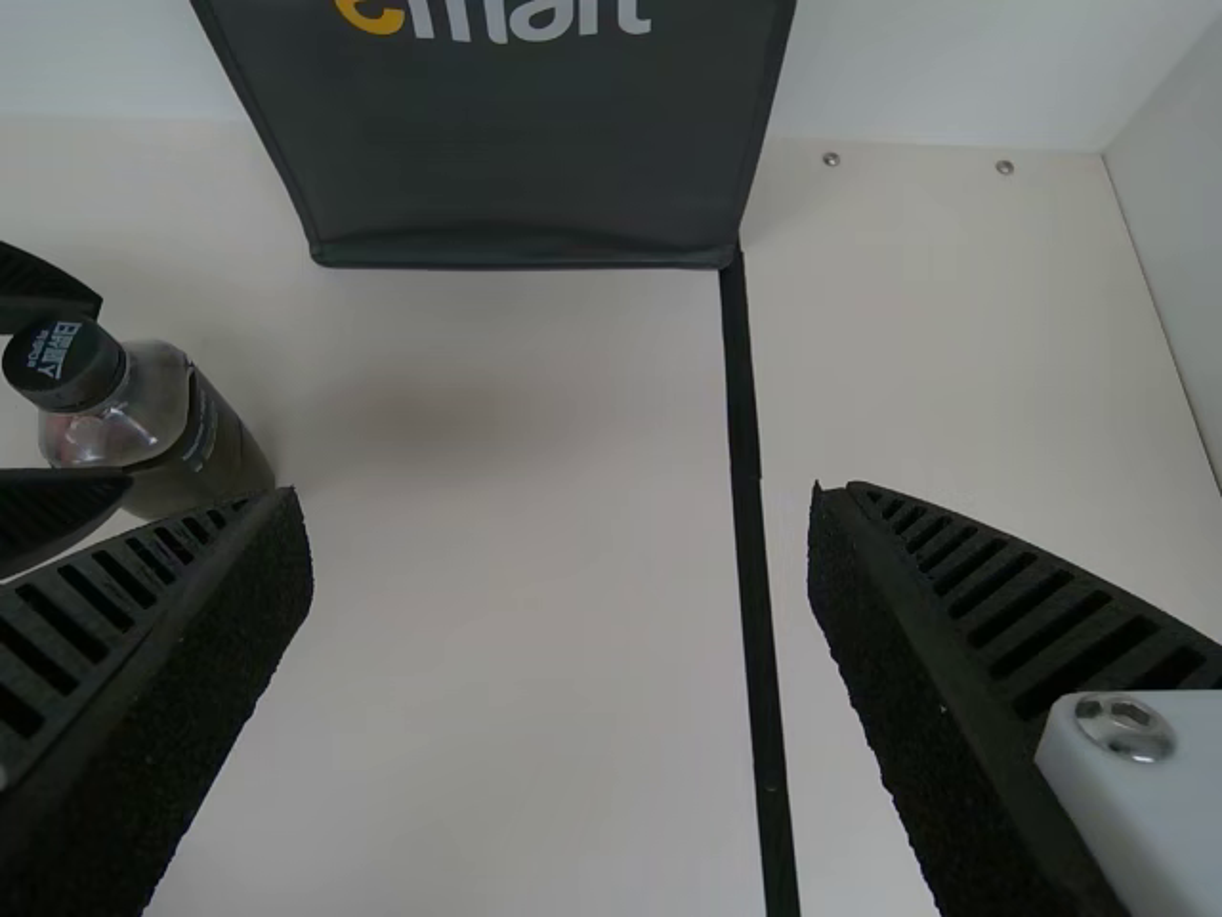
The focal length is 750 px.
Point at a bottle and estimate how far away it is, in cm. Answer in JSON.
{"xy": [134, 409], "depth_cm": 32.4}
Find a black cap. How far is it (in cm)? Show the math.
Location: (65, 363)
Endpoints: (33, 401), (95, 323)
Apparent size = √((95 − 33)² + (401 − 323)²) = 100 px
True size ≈ 3.8 cm
Distance = focal length × true size ÷ apparent size = 750 × 3.8 ÷ 100 = 28.5 cm
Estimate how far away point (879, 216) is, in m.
0.564
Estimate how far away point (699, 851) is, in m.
0.382
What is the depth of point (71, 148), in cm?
55.7
